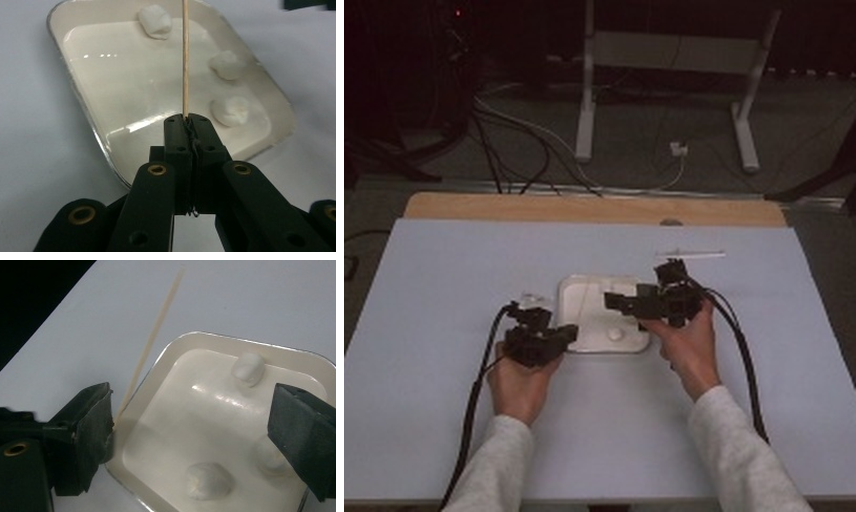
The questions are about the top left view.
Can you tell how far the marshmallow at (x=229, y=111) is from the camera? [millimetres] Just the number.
156
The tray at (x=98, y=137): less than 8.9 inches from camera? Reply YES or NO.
YES
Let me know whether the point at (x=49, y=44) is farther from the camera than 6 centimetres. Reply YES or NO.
YES
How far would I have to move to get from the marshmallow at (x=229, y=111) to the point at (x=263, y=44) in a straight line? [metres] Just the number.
0.135
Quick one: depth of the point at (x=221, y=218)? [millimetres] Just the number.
73
